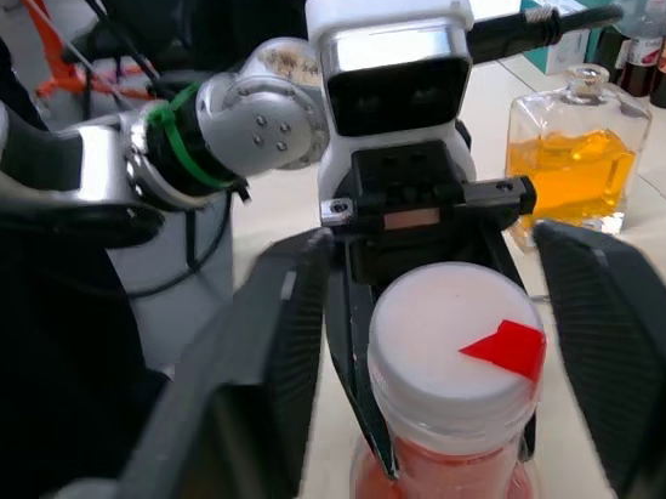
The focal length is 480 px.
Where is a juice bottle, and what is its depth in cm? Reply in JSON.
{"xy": [456, 408], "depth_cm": 8.1}
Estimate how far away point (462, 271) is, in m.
0.101
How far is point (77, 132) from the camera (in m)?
0.271
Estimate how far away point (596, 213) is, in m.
0.375
